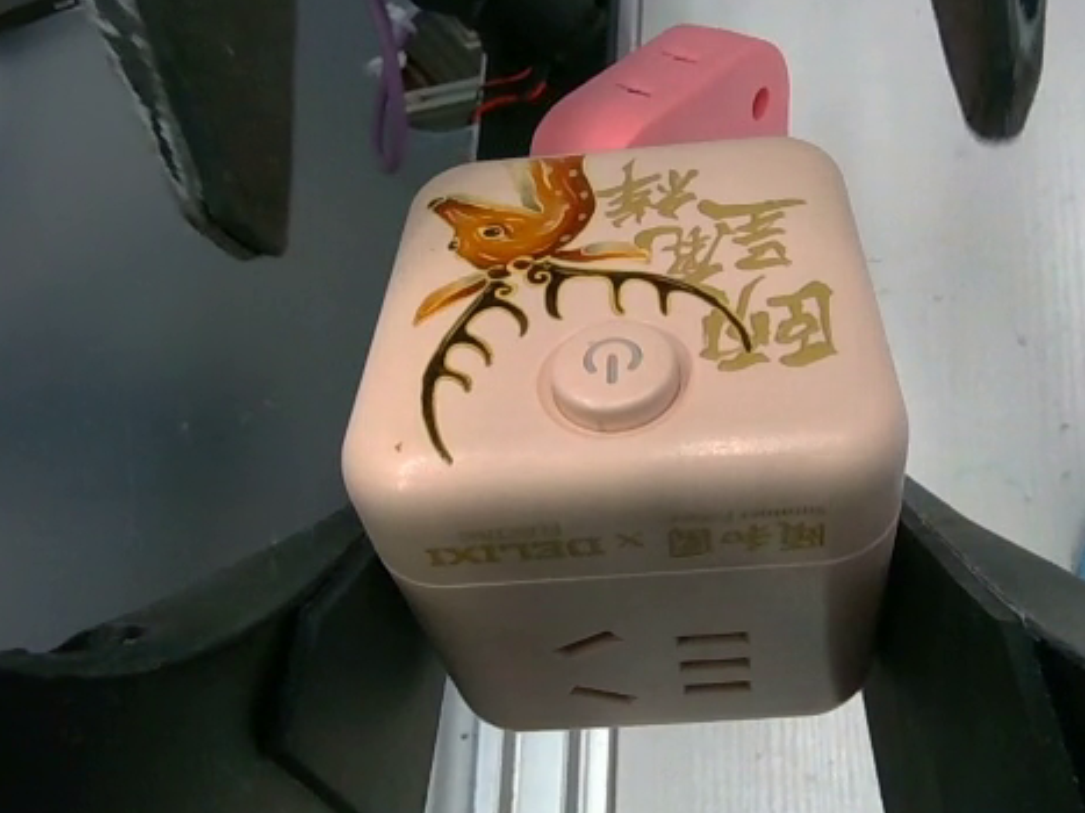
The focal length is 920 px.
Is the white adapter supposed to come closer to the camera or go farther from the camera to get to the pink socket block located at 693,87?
farther
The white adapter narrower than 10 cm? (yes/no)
yes
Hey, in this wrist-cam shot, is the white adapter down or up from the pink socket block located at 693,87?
down
